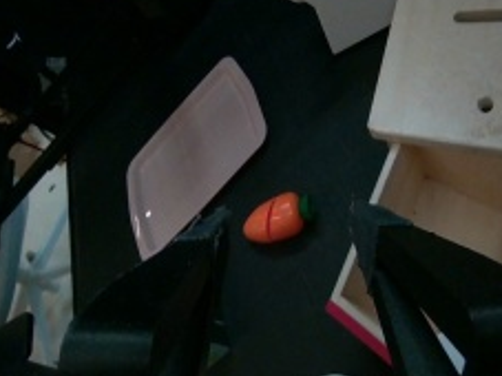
- How long is the toy carrot at its longest point? Tell me briefly.
- The estimated length of the toy carrot is 75 millimeters.
